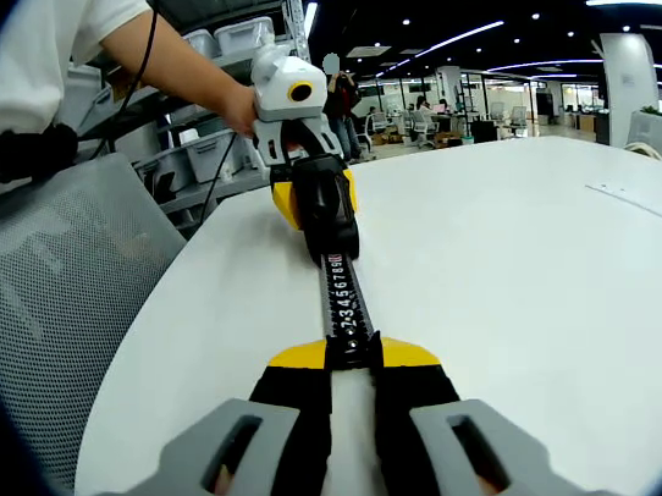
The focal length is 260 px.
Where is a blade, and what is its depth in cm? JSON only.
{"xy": [347, 320], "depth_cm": 13.3}
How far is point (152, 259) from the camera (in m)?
0.254
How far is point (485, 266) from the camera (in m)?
0.170
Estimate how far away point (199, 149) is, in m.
1.119
